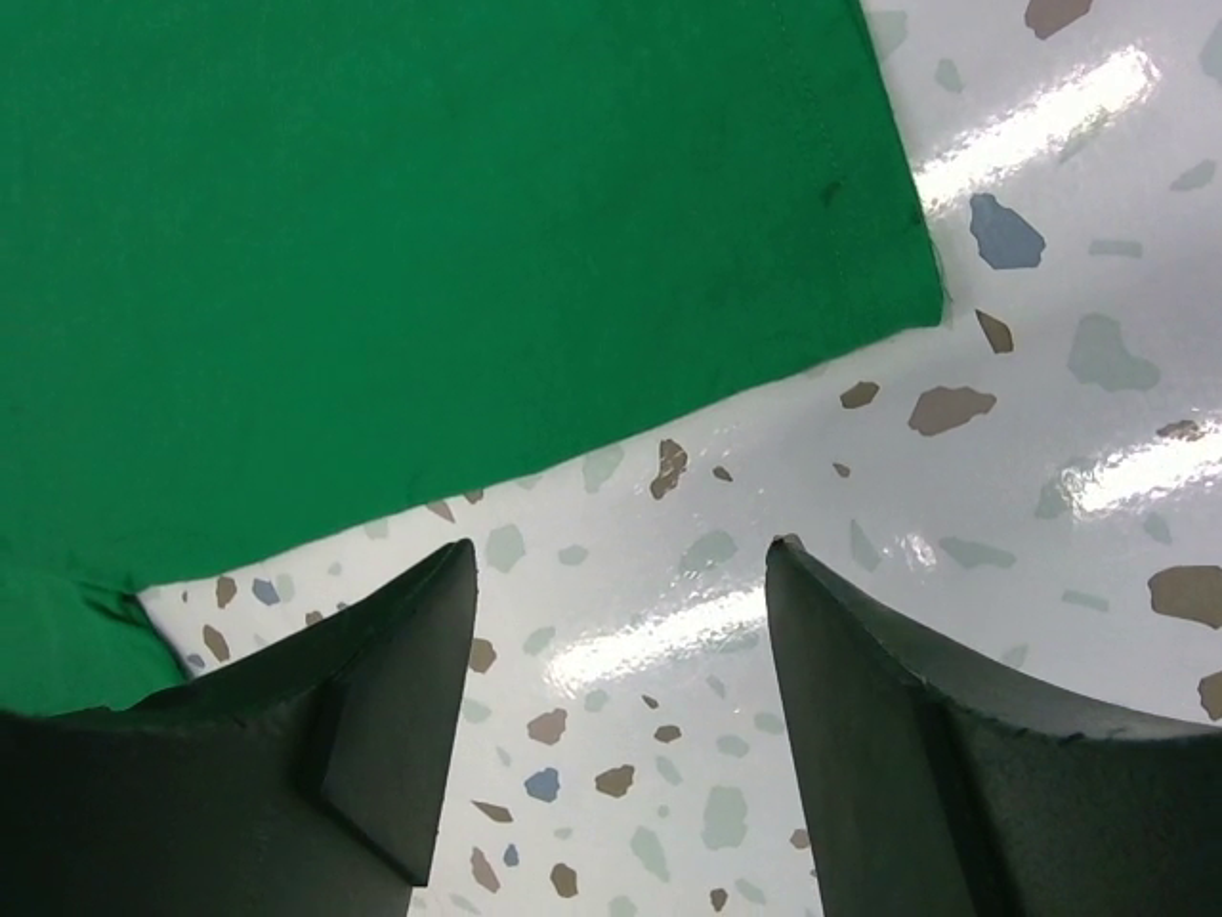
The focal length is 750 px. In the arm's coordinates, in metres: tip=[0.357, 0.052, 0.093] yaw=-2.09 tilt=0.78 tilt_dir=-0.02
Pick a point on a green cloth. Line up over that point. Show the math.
Green cloth: at (350, 262)
Going straight down, the gripper lands at: (739, 480)
Offset right in the image ≈ -0.137 m
Offset up in the image ≈ 0.064 m
Image right, in the arm's axes = (cos(yaw), sin(yaw)) = (cos(-2.09), sin(-2.09)) = (-0.496, -0.868)
Image up, in the arm's axes = (-sin(yaw), cos(yaw)) = (0.868, -0.496)
Move = offset right · image right + offset up · image up = -0.137 · (-0.496, -0.868) + 0.064 · (0.868, -0.496) = (0.124, 0.087) m
Goal = tip + move = (0.357, 0.052) + (0.124, 0.087) = (0.481, 0.139) m
Length of the move = √(0.124² + 0.087²) = 0.151 m
Lined up before moving (within 0.02 m)? 0.151 ≥ 0.02, so no
